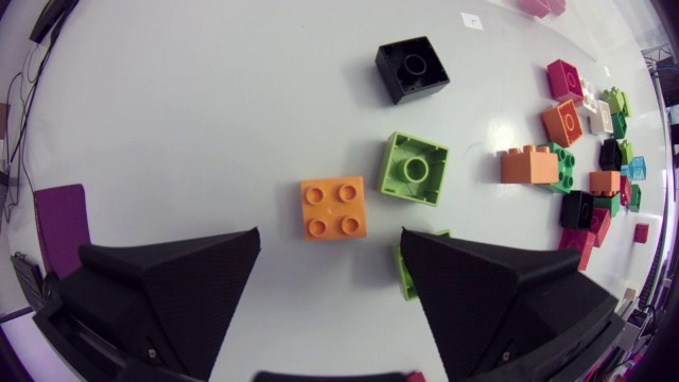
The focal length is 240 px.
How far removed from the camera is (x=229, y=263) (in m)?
0.08

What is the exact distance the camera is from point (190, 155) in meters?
0.14

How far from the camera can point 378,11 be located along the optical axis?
0.458 feet

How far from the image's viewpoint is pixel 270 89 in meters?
0.14

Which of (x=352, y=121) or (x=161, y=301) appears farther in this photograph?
(x=352, y=121)

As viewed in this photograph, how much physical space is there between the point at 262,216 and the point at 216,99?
8.2cm

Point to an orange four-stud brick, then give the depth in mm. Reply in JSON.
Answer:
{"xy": [333, 207], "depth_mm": 117}

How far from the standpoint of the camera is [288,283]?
13.7 centimetres

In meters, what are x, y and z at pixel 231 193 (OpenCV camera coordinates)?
(-0.060, 0.013, 0.139)

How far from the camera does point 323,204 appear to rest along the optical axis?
0.384ft

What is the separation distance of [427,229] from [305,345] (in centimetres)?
11.4

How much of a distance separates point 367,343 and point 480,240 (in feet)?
0.34

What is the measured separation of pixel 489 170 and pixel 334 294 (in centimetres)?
12.8

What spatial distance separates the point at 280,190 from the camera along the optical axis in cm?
13.8

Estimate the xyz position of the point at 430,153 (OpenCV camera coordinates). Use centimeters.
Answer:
(5.5, -1.1, 12.4)

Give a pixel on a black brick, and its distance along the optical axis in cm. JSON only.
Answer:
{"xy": [413, 69], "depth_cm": 12.4}

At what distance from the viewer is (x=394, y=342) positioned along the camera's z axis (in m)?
0.13

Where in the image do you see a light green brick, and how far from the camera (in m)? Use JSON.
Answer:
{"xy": [413, 168], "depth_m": 0.122}

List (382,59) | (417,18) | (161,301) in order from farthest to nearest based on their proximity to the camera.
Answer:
1. (417,18)
2. (382,59)
3. (161,301)

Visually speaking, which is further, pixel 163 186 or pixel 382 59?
pixel 163 186
